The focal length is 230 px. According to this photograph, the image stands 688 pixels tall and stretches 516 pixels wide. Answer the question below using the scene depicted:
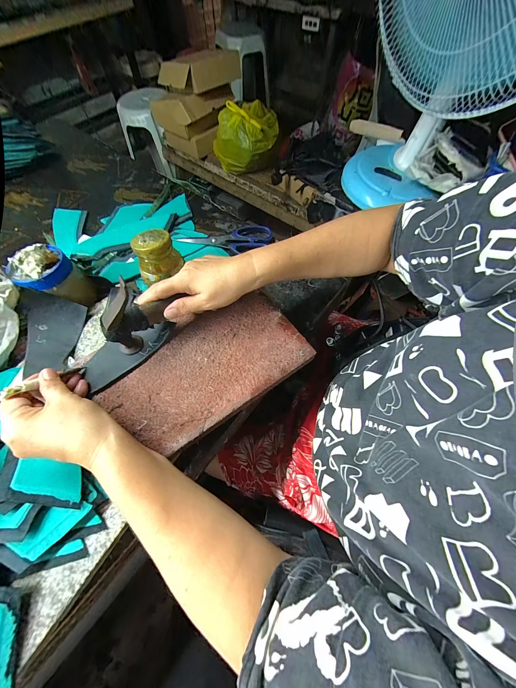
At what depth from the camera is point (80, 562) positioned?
242 millimetres

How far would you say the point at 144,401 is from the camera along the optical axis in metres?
0.291

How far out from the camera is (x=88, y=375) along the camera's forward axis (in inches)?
11.96

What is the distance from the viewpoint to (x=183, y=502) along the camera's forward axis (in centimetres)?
22.1

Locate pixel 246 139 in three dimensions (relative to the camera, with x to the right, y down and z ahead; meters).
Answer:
(-0.041, -0.756, 0.860)

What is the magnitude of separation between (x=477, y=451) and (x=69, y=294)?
1.686 feet

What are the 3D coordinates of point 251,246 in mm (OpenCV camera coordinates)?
(-13, -185, 445)

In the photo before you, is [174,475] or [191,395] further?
[191,395]

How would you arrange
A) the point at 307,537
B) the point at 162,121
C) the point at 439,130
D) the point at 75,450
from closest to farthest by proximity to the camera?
the point at 75,450
the point at 307,537
the point at 439,130
the point at 162,121

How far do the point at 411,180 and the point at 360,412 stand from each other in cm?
60.3

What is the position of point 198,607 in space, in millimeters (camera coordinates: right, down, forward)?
(-47, 207, 183)

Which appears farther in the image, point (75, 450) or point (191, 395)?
point (191, 395)

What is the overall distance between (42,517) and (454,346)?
434 mm

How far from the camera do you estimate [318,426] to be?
368mm

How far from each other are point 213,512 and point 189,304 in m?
0.223

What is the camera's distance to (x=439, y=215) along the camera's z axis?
0.780ft

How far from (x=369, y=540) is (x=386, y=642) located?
2.79 inches

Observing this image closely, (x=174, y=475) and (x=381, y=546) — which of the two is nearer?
(x=381, y=546)

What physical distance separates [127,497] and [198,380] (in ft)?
0.442

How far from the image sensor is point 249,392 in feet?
0.959

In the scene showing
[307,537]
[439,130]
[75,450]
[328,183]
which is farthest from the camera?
[328,183]

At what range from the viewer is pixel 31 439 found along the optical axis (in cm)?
21.0

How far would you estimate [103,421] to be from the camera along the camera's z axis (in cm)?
23.3
